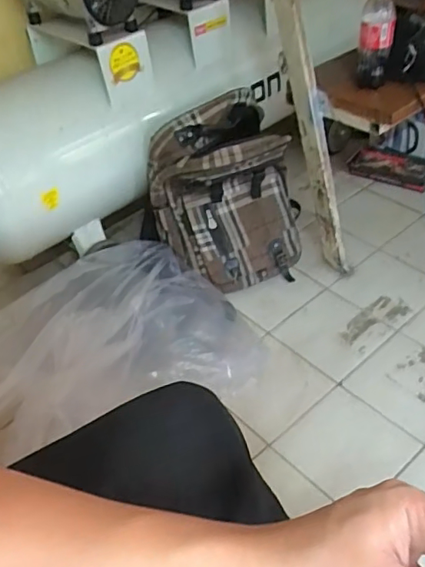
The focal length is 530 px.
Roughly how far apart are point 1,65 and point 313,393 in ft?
3.504

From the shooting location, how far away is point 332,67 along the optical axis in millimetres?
1104

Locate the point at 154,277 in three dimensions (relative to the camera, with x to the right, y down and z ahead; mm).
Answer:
(-114, -10, 1069)

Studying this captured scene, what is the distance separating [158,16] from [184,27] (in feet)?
0.349

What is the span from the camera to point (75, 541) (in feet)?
0.822

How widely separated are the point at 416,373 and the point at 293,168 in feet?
2.335

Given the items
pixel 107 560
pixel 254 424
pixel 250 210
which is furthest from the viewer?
pixel 250 210

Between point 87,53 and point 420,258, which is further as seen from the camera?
point 420,258

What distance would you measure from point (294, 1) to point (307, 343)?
64.0 cm

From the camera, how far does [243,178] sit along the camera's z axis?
46.01 inches

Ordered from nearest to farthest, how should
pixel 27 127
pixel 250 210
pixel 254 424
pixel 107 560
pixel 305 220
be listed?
pixel 107 560 → pixel 254 424 → pixel 27 127 → pixel 250 210 → pixel 305 220

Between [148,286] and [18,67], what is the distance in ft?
2.207

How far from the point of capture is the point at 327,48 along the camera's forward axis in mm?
1303

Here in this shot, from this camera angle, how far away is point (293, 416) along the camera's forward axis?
98.4cm

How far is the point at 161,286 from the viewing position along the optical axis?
1.056 metres

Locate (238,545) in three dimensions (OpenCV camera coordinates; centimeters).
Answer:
(1.2, 12.3, 24.4)

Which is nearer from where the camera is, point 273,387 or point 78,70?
point 273,387

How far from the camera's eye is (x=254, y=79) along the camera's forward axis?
1.282 metres

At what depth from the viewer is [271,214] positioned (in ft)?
3.992

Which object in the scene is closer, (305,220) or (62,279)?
(62,279)

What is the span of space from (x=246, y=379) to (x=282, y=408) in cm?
8.7

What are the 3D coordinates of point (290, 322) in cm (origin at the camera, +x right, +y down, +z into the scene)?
(17.2, 8.6, 116.3)

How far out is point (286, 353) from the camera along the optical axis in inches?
42.98
